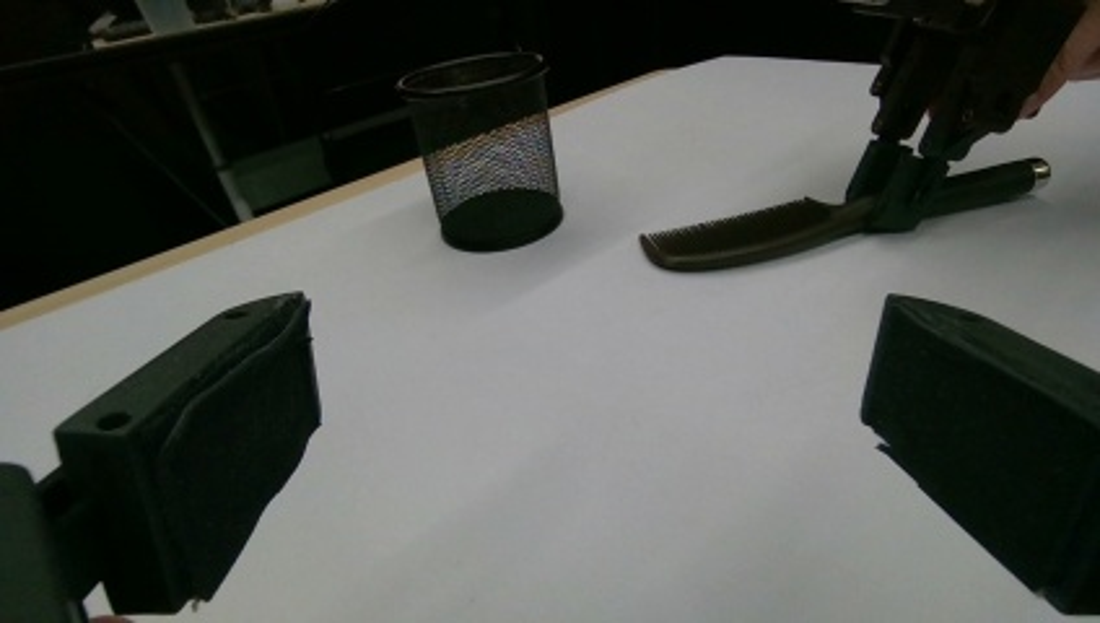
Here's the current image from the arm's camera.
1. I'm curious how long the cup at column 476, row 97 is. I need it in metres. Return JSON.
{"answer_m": 0.122}
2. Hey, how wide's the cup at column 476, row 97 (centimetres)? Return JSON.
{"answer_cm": 7.7}
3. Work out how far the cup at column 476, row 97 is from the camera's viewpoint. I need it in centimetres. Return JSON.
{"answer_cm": 31.0}
